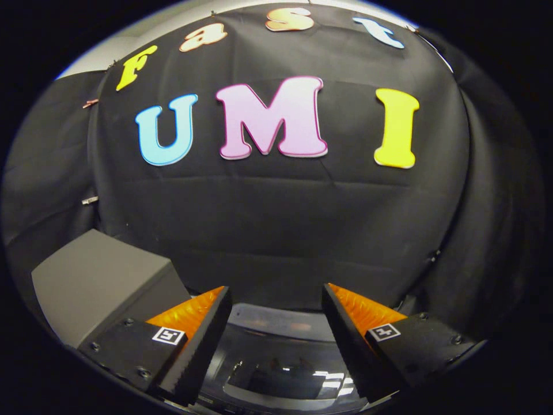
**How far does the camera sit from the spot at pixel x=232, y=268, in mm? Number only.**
720

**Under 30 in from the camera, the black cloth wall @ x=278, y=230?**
yes

